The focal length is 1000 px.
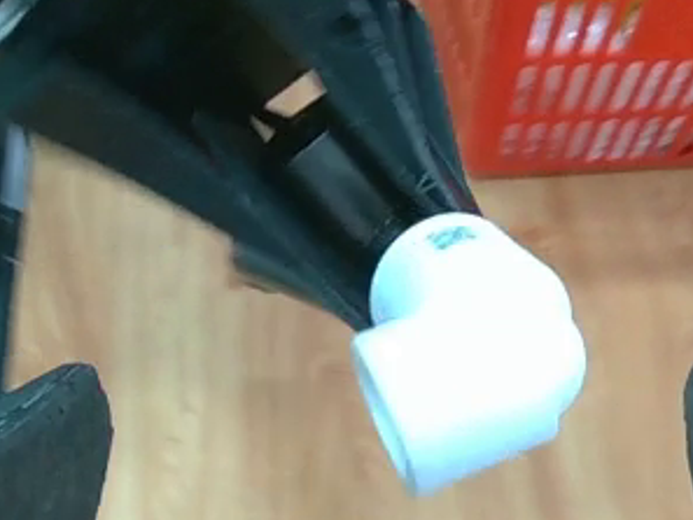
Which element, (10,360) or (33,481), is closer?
(33,481)

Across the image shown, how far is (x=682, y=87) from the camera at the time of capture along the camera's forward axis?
546mm

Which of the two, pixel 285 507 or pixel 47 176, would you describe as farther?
pixel 47 176

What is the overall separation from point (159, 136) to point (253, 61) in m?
0.04

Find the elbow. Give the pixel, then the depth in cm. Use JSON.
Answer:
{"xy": [472, 348], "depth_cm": 18.9}

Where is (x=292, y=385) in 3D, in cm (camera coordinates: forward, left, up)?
(52.0, 2.7, -6.5)

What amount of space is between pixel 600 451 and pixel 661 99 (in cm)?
19.9

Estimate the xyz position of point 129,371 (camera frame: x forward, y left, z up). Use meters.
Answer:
(0.517, 0.109, -0.057)

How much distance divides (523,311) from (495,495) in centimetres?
32.1

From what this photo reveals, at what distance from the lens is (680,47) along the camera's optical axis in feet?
1.68

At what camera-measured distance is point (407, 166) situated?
0.788 feet

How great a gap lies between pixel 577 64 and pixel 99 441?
41.5 centimetres

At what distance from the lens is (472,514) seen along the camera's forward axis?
0.49 m

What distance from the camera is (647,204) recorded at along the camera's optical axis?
61.1 cm

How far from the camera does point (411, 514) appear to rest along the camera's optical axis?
0.49 meters

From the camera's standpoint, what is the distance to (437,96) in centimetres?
27.7

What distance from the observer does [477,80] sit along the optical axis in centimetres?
53.1

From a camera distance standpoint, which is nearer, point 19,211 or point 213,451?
point 213,451
